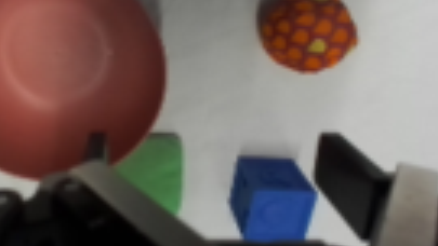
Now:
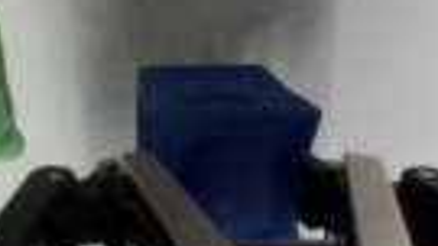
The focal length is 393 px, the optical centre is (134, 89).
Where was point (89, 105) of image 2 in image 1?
[220, 193]
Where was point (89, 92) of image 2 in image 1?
[222, 186]
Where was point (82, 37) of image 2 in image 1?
[227, 157]
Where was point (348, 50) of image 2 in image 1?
hidden
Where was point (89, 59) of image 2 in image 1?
[227, 169]
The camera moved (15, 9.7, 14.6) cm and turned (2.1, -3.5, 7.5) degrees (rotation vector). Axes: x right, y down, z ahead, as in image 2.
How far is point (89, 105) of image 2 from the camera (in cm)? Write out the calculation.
In image 1: (220, 193)
Lens distortion: small
With the camera's turn undone = (220, 193) rotated by (-2.1, 3.5, -7.5) degrees = (261, 196)
Parallax in x = 261 − 89 = 172 px
Pixels from centre = 261 − 134 = 127 px
Depth = (focal length × move right − pixels from centre × move ahead) / parallax = (393 × 15 − 127 × 14.6) / 172 = (5895 − 1854.2) / 172 = 4040.8 / 172 = 23.5 cm
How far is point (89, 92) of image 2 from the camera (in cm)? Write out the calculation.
In image 1: (222, 186)
Lens distortion: small
With the camera's turn undone = (222, 186) rotated by (-2.1, 3.5, -7.5) degrees = (262, 189)
Parallax in x = 262 − 89 = 173 px
Pixels from centre = 262 − 134 = 128 px
Depth = (focal length × move right − pixels from centre × move ahead) / parallax = (393 × 15 − 128 × 14.6) / 173 = (5895 − 1868.8) / 173 = 4026.2 / 173 = 23.3 cm
